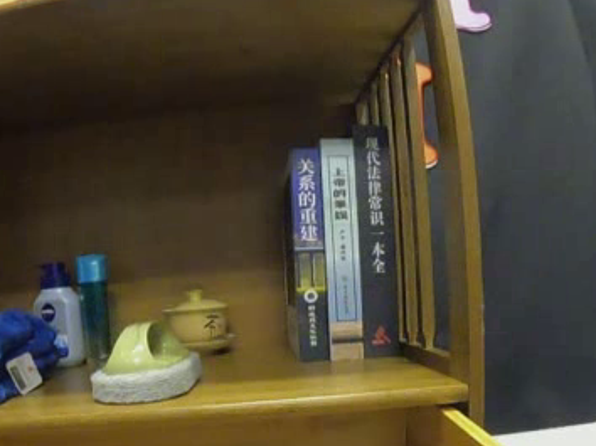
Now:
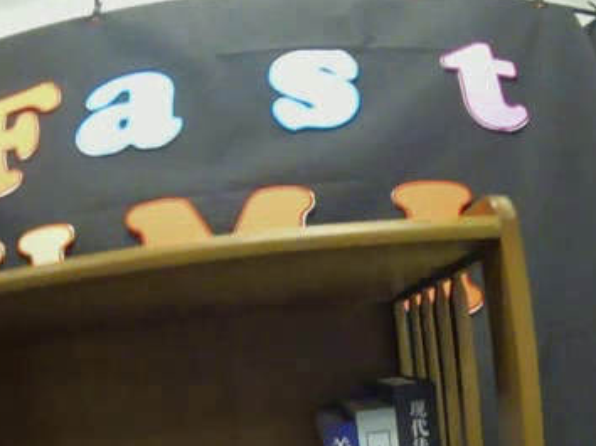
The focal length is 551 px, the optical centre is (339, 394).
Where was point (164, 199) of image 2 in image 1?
hidden
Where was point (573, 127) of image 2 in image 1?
[533, 36]
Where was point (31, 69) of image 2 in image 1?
out of view
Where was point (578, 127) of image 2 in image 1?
[538, 36]
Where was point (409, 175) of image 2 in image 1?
hidden
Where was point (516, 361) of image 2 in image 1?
[446, 52]
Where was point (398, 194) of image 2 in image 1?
hidden
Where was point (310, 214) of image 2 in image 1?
hidden
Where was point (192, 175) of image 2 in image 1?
hidden
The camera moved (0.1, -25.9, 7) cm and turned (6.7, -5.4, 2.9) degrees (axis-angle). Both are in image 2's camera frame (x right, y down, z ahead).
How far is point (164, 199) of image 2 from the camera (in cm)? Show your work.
In image 1: hidden, so can't triangulate
Estimated depth ≈ 100.7 cm
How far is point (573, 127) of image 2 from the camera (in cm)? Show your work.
In image 1: (533, 36)
Lens distortion: too large to triangulate
Estimated depth ≈ 112.2 cm
